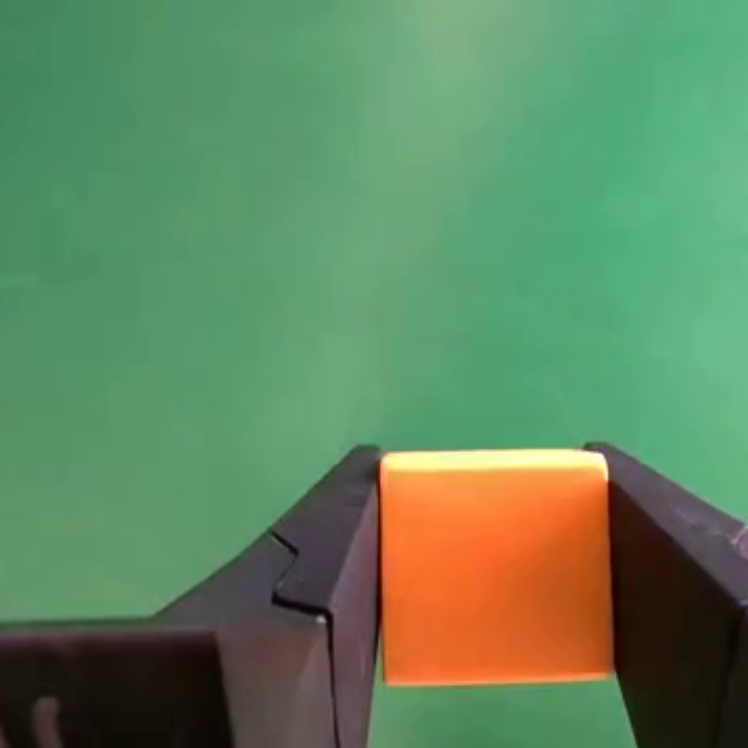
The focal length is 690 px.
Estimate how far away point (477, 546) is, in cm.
8.7
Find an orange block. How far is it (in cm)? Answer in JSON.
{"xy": [496, 538], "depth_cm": 8.7}
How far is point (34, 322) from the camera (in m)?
0.221
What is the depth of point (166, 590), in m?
0.213
